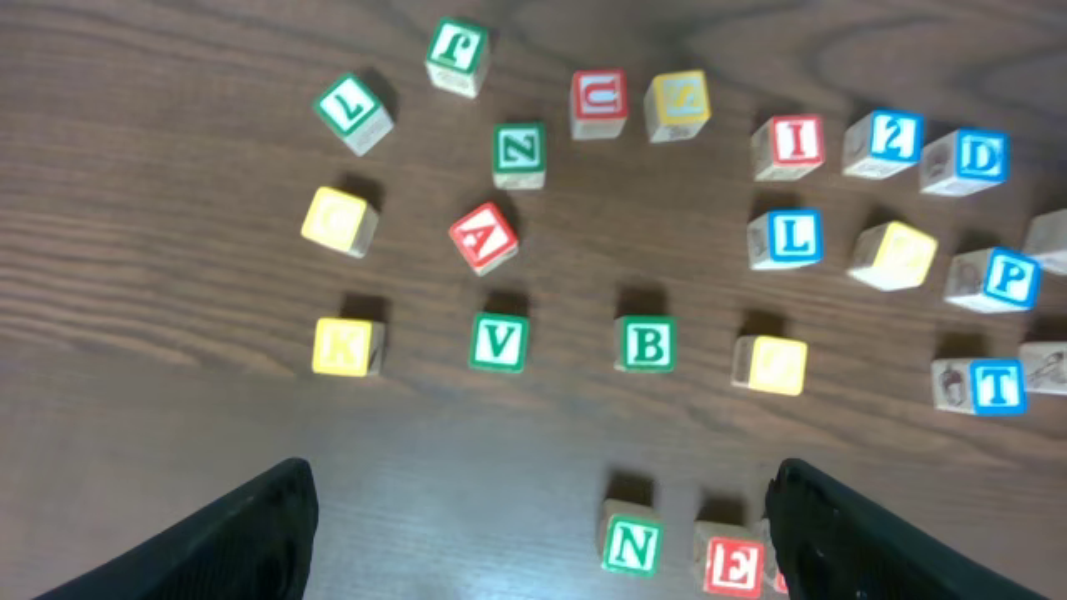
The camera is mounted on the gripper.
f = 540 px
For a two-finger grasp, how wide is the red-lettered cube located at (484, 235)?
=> 0.030 metres.
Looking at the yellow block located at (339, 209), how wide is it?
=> 0.029 metres.
